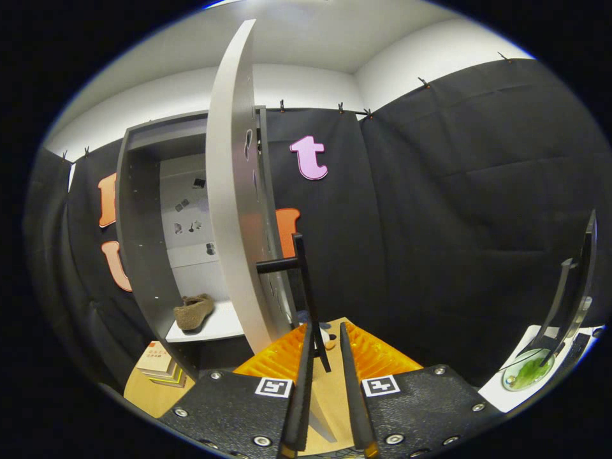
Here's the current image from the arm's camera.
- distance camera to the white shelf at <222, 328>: 456 millimetres
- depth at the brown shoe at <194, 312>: 431 millimetres
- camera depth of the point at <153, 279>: 452 millimetres
